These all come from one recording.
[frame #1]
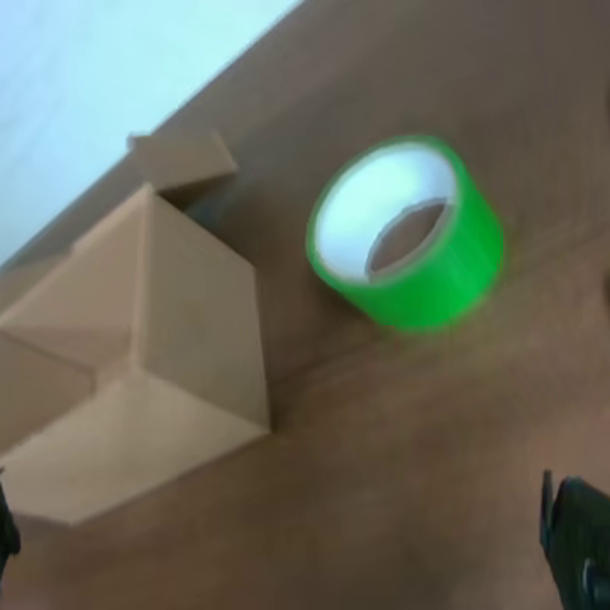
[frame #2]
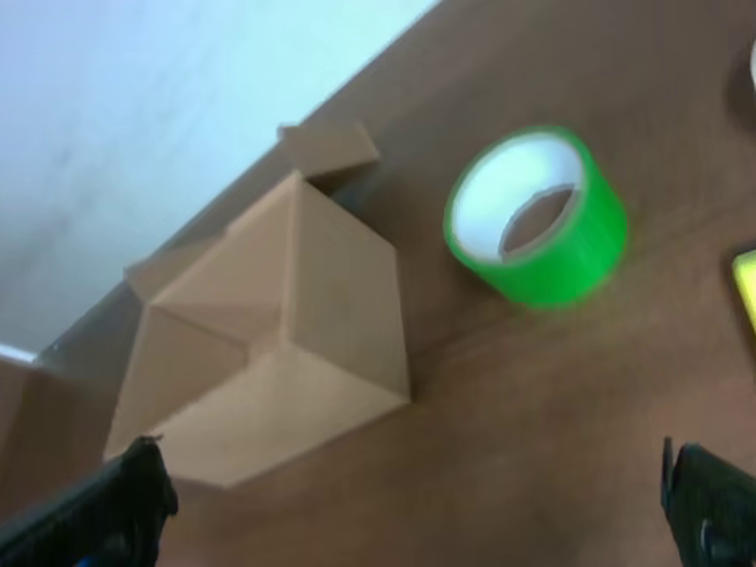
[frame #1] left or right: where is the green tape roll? right
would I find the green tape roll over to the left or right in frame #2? right
